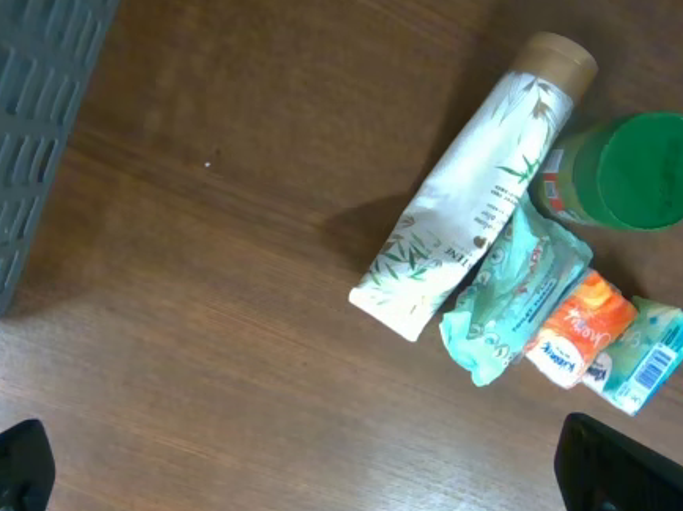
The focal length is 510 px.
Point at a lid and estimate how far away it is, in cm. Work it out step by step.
Pixel: (655, 161)
Edge pixels: (642, 115), (642, 228)
Size in pixels = 228 - 115 = 113 px
Actual size ≈ 6.2 cm
Distance = focal length * actual size / size in pixels = 510 * 6.2 / 113 = 28.0 cm
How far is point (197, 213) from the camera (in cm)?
35.9
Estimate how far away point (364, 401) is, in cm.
38.4
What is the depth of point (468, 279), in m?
0.355
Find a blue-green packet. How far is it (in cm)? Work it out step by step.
Pixel: (630, 371)
Edge pixels: (612, 404), (673, 309)
Size in pixels = sqrt((673 - 612)^2 + (404 - 309)^2) = 113 px
Actual size ≈ 7.4 cm
Distance = focal length * actual size / size in pixels = 510 * 7.4 / 113 = 33.4 cm
